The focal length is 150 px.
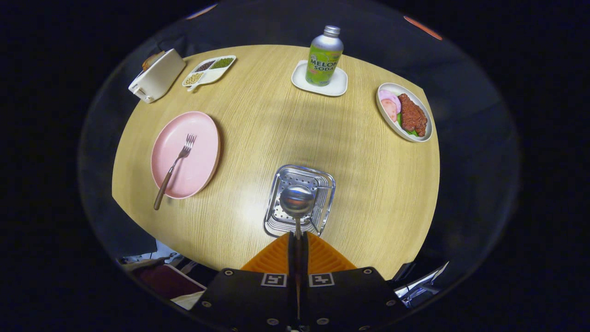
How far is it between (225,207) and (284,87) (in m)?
0.312

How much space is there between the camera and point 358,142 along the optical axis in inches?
10.96

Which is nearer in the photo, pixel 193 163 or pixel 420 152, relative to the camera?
pixel 193 163

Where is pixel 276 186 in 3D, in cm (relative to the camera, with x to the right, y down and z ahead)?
(-3.8, 2.9, 25.6)

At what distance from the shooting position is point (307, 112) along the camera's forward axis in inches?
11.07

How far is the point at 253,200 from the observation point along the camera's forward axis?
25.4 cm

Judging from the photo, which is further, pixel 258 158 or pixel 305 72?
pixel 305 72

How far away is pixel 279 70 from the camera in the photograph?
0.956ft

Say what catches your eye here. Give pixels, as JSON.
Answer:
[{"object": "wire cutlery holder", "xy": [311, 182]}]

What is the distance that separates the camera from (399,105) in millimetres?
277

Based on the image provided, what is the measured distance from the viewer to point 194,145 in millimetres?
254

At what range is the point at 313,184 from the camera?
256 millimetres

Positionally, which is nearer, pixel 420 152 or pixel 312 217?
pixel 312 217

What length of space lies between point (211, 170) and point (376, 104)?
389mm

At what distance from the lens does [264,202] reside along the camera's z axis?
0.255 m

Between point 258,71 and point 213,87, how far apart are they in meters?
0.124

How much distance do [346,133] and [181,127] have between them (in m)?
0.361

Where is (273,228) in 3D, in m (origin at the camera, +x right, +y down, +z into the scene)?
(-0.046, 0.116, 0.250)
